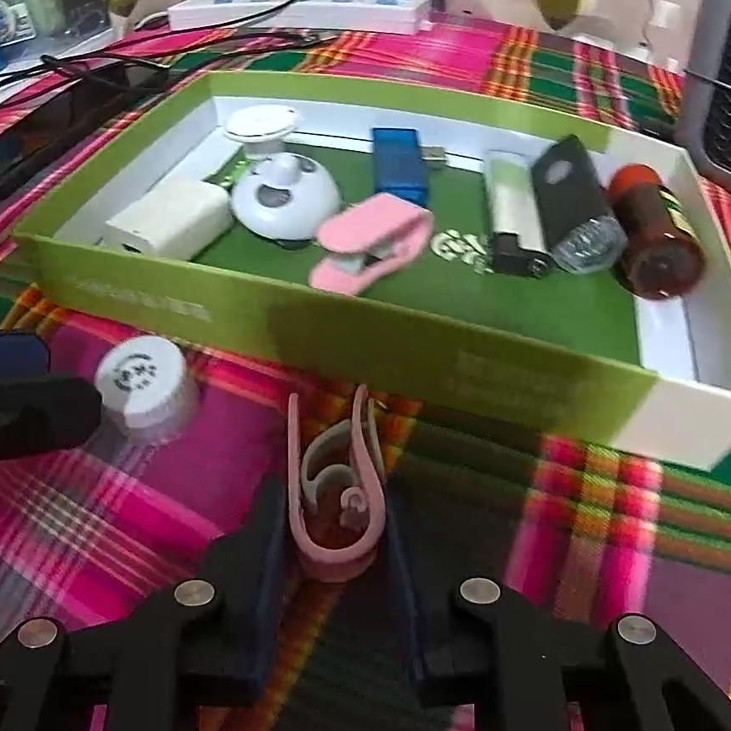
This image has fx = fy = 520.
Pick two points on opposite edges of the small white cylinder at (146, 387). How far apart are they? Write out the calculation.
Actual size ≈ 3.1 cm
Edges: (130, 338), (164, 442)
Apparent size = √((164 − 130)² + (442 − 338)²) = 109 px
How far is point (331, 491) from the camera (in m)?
0.120
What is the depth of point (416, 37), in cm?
37.0
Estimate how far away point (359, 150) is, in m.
0.232
